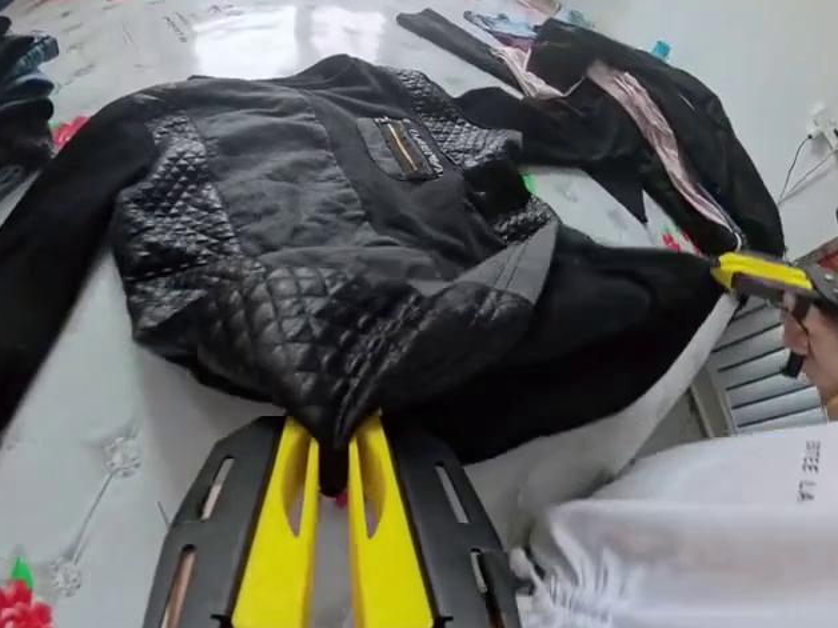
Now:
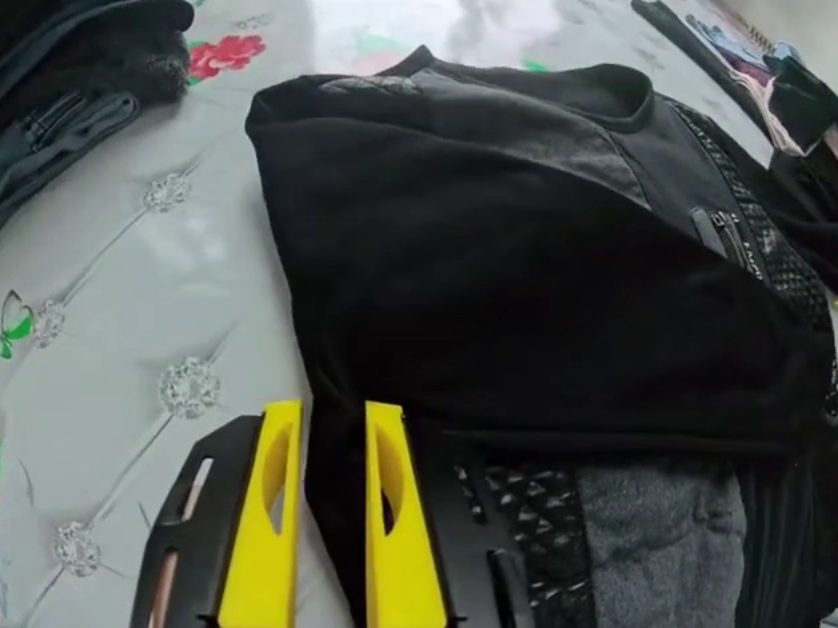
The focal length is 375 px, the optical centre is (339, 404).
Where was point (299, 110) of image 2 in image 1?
[117, 160]
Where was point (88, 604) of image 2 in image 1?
[15, 469]
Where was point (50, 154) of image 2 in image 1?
out of view
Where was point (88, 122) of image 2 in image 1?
out of view
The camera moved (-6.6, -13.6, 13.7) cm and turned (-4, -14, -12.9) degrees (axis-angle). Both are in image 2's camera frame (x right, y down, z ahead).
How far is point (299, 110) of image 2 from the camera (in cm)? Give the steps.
Same point in image 1: (117, 160)
Lens distortion: too large to triangulate
Estimated depth ≈ 18.5 cm
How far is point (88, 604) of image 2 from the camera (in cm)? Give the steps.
Same point in image 1: (15, 469)
Lens distortion: too large to triangulate
Estimated depth ≈ 17.1 cm
